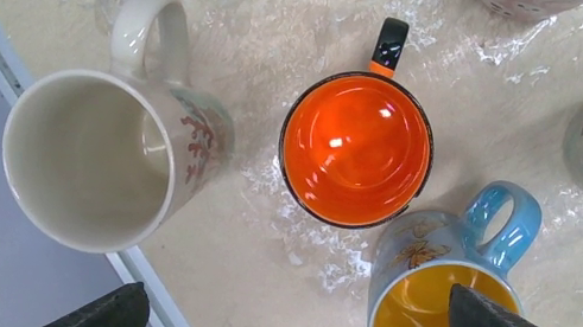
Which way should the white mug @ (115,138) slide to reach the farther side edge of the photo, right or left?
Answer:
right
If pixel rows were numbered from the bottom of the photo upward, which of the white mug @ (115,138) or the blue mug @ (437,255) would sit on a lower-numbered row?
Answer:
the blue mug
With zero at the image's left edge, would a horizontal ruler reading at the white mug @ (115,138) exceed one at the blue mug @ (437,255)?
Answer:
no
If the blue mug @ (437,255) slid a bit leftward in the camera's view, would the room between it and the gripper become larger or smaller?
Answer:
smaller
